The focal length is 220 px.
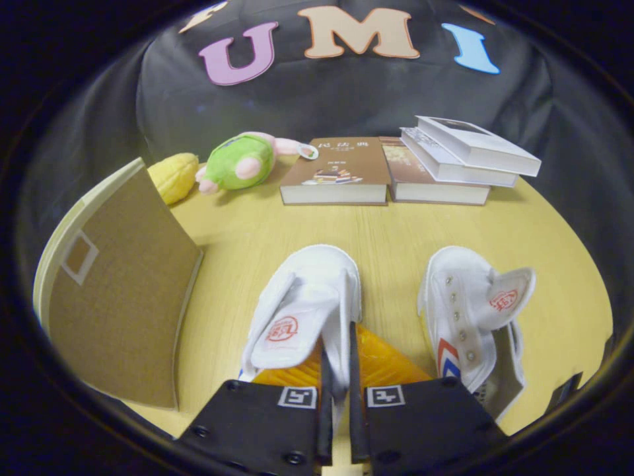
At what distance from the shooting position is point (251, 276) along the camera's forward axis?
25.5 centimetres

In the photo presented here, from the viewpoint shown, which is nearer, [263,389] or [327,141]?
[263,389]

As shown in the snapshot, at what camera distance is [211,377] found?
162mm

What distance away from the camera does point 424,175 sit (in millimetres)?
314

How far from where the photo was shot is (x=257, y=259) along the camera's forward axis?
10.78 inches

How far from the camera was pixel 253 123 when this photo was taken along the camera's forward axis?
0.65 meters

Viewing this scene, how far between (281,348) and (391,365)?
5.8cm

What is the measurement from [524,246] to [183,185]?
67.6 cm

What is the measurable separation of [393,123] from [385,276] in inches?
25.49

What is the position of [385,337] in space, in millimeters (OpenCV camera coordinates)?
(63, 109, 180)

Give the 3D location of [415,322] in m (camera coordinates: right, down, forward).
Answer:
(0.096, 0.097, 0.184)

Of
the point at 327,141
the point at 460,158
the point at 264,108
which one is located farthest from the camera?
the point at 264,108

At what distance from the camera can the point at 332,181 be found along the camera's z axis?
32.0cm

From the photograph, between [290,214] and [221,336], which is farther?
[290,214]

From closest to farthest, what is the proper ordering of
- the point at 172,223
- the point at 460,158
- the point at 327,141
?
1. the point at 172,223
2. the point at 460,158
3. the point at 327,141

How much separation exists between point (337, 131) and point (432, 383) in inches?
30.61

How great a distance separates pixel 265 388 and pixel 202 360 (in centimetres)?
17.5

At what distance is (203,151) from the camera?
0.74 metres

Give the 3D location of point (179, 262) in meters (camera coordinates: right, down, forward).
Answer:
(-0.175, 0.033, 0.232)

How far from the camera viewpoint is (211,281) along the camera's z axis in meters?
0.25

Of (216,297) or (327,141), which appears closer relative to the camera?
(216,297)

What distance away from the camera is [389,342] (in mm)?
175

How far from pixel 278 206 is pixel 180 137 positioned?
747 millimetres
